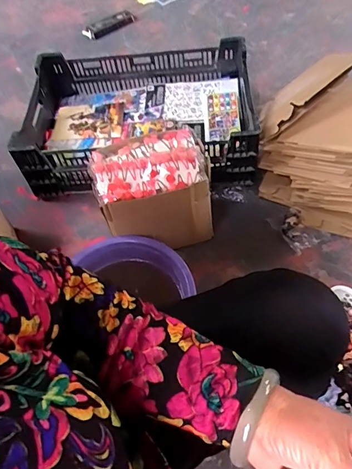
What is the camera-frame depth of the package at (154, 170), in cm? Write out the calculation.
Edge pixels: (92, 180), (204, 152)
Real size across the view ~ 23.9 cm
Apparent size = sqrt((204 - 92)**2 + (180 - 152)**2) = 115 px
Focal length ~ 400 px
Depth = focal length * real size / apparent size = 400 * 23.9 / 115 = 83.1 cm
